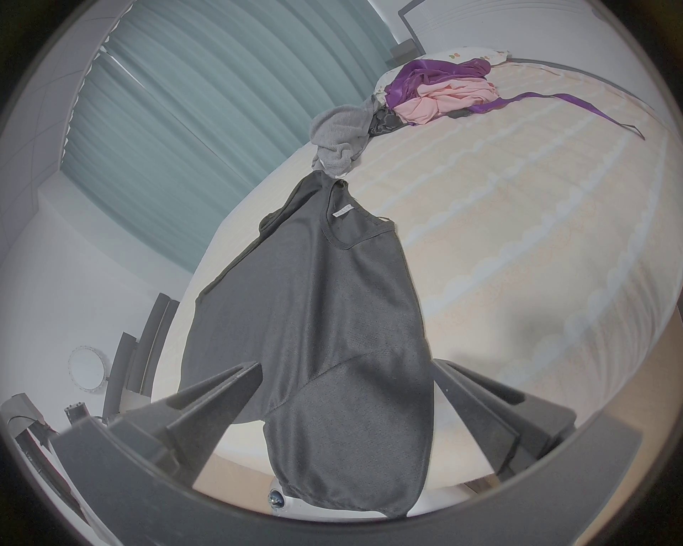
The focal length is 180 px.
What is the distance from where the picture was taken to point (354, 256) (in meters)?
0.218

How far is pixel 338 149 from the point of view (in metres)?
0.345

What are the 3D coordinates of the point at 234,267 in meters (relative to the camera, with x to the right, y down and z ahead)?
(-0.294, -0.016, 0.470)

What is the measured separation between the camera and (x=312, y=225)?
0.312 m

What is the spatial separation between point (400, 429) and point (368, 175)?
36.1 cm

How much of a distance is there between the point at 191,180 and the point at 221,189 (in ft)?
1.063

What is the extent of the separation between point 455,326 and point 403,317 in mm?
41

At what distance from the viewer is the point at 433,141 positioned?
26.0 cm

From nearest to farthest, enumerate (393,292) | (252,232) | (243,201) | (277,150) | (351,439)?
(351,439)
(393,292)
(252,232)
(243,201)
(277,150)

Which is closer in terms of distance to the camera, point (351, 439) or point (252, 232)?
point (351, 439)

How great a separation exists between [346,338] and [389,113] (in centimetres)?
52.9

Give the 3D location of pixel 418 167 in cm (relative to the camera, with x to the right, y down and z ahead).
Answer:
(11.8, -16.0, 24.4)

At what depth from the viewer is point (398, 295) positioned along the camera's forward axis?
15.9 cm

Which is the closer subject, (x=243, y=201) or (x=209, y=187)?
(x=243, y=201)

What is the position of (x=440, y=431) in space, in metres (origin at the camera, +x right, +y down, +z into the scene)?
(0.065, 0.104, 0.089)

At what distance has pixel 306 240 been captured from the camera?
0.302 metres

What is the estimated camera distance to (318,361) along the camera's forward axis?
0.165 metres

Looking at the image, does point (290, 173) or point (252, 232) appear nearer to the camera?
point (252, 232)

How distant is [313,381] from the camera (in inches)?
6.02

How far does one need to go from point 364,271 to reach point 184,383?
514mm

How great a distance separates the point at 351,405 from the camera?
0.127 metres

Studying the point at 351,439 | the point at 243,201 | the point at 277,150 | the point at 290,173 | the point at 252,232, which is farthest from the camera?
the point at 277,150

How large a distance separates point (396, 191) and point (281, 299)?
226mm
